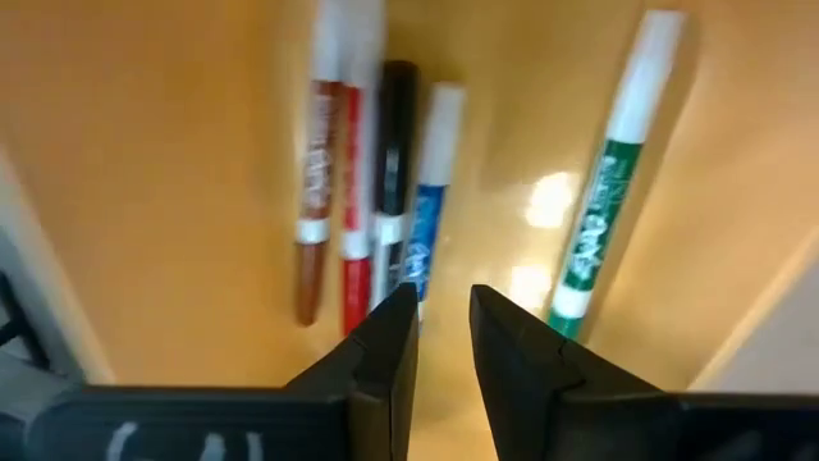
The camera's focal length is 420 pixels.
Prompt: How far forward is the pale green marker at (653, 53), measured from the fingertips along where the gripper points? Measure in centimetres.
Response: 1.1 centimeters

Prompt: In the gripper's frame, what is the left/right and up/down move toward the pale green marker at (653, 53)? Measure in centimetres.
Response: 4.8 centimeters right, 6.2 centimeters up

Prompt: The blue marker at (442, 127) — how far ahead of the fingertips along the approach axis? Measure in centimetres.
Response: 2.6 centimeters

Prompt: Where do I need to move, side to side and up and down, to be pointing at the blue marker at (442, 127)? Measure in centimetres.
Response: 0.2 centimeters left, 4.3 centimeters up

